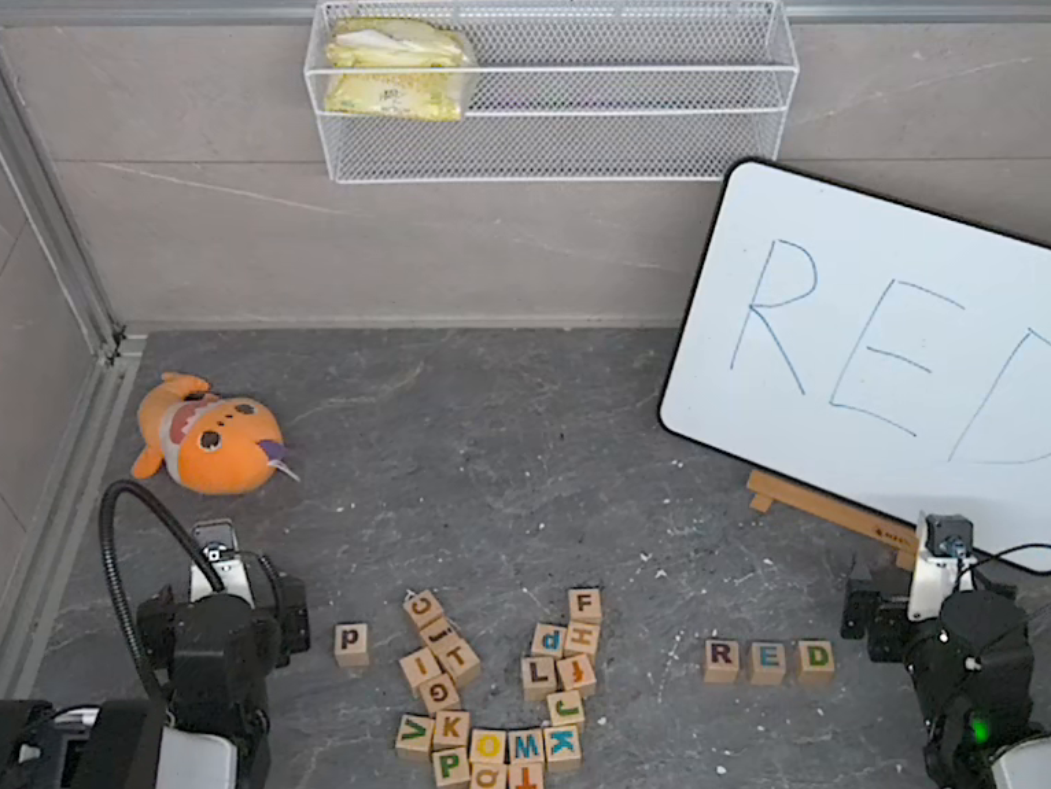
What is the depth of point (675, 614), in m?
0.987
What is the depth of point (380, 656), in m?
0.958
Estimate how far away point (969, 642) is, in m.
0.713
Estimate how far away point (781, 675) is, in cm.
92.4
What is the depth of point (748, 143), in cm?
98.8
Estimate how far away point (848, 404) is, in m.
0.977
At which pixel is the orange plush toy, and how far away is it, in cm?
(203, 439), 101.4 cm
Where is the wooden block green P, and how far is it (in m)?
(452, 767), 0.862 m
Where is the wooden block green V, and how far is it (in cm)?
(413, 733), 88.1 cm
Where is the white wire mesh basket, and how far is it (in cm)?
(388, 110), 88.1 cm
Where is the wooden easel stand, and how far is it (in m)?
(766, 490), 1.035 m
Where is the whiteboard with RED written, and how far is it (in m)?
(900, 358), 0.946 m
